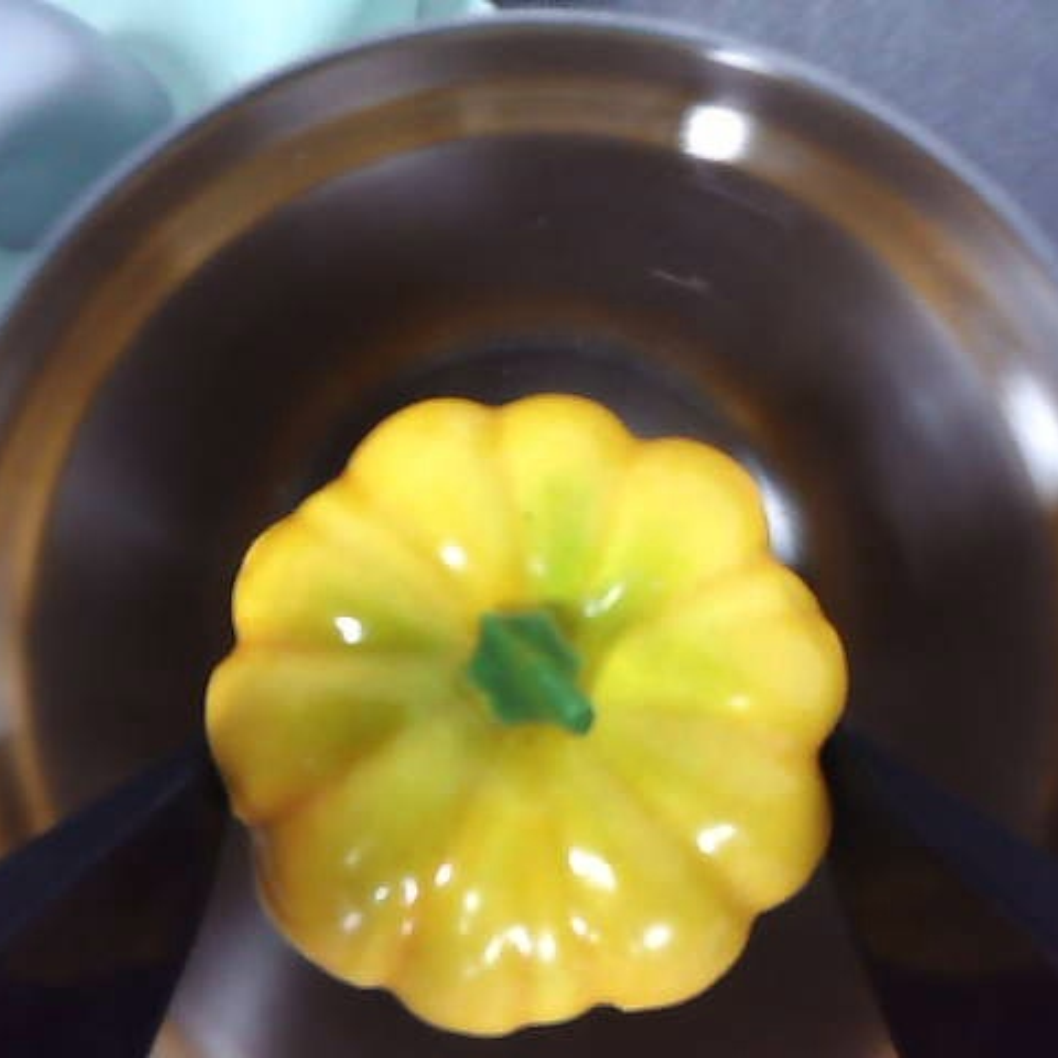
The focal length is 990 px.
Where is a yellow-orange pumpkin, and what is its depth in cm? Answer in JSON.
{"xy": [525, 706], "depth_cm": 9.9}
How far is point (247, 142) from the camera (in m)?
0.13
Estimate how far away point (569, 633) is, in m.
0.10
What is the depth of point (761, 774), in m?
0.10
